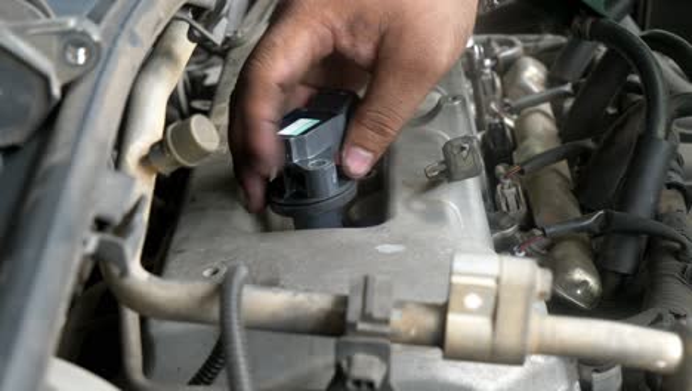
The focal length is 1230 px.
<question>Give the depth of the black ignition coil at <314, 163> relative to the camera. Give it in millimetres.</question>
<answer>731 millimetres</answer>
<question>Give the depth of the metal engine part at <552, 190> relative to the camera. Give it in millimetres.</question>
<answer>925 millimetres</answer>
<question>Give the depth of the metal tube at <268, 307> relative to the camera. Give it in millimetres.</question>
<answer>555 millimetres</answer>
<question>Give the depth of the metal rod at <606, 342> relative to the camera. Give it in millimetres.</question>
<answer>542 millimetres</answer>
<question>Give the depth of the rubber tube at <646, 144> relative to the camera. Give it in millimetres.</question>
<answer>834 millimetres</answer>
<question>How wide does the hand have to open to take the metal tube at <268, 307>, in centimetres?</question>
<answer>1.7 centimetres</answer>
